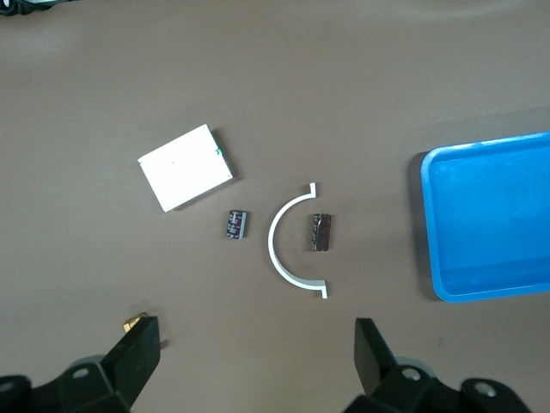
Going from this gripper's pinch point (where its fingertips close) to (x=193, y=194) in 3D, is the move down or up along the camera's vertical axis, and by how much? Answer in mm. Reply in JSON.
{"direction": "up", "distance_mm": 88}

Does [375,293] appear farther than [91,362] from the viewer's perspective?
Yes

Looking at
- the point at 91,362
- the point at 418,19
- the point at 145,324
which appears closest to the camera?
the point at 91,362

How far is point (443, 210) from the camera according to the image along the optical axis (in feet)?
1.896

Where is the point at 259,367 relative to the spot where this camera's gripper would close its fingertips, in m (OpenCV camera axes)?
(-0.023, 0.229, 0.448)

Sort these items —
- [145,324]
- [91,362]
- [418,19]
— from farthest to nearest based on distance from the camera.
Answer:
[418,19] → [145,324] → [91,362]

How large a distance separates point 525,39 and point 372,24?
0.256 meters

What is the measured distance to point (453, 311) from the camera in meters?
0.594

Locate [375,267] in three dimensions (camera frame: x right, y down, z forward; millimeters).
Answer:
(175, 101, 592)

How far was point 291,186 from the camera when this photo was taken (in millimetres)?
585

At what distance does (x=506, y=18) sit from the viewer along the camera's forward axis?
1.817ft

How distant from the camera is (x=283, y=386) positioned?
2.013 ft

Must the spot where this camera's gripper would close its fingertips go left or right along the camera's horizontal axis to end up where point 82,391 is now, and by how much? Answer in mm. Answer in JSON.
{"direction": "left", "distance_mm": 47}

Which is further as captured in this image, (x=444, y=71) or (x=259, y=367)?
(x=259, y=367)

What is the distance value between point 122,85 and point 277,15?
0.295 m

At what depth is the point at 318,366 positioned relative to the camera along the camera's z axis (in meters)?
0.609

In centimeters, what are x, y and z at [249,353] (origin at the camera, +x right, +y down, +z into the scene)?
(-5.2, 26.3, 61.1)

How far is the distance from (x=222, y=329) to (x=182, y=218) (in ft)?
0.705

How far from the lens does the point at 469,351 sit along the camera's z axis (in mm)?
599

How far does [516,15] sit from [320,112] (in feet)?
1.187

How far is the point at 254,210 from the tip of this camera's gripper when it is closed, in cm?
43.2

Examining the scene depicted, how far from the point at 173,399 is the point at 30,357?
28.1 centimetres

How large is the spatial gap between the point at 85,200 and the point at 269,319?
39.6 centimetres

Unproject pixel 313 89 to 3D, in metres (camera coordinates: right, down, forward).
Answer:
(0.061, -0.207, 0.572)

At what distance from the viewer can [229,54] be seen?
572mm

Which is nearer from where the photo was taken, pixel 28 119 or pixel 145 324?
pixel 145 324

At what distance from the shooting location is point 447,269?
585mm
